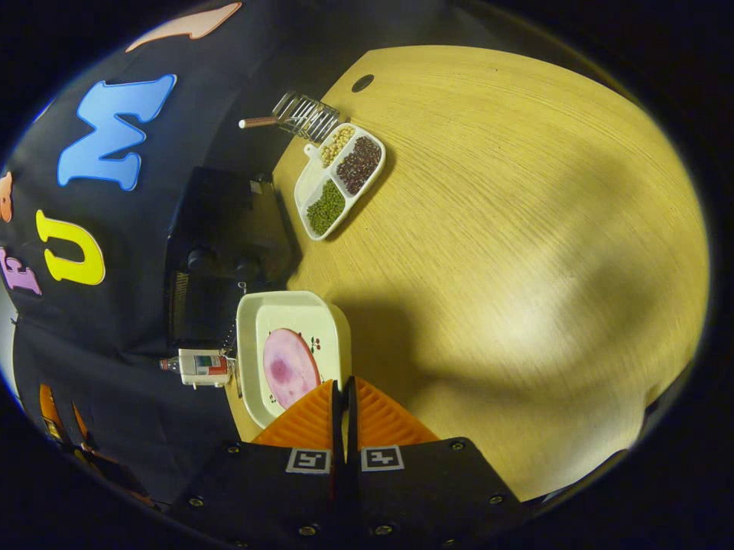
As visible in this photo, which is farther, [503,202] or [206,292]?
[206,292]

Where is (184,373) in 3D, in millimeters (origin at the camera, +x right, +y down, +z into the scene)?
(-477, 299, 462)

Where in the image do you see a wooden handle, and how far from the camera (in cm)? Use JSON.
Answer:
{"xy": [259, 122], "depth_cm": 22.8}

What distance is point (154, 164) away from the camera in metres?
0.321

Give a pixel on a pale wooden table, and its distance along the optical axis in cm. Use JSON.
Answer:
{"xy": [499, 229], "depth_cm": 14.1}

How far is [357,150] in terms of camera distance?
0.246 m

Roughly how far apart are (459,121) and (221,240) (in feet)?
0.964

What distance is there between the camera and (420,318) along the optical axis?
18.2 cm

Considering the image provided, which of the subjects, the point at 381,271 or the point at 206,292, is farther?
the point at 206,292

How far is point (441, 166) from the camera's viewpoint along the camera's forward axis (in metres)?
0.178

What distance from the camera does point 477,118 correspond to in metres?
0.148

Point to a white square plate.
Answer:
[289,309]

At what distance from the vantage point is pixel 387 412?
3.80 inches

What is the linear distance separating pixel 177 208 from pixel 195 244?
3.01 inches

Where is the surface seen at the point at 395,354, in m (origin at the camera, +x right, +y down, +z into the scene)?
(0.025, 0.075, 0.194)

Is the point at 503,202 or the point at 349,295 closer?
the point at 503,202

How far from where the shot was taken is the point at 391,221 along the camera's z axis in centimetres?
21.6

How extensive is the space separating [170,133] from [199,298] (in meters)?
0.396

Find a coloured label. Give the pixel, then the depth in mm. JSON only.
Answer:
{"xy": [201, 365], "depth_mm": 503}

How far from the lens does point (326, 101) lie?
0.368 meters

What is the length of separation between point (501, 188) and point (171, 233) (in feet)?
1.065
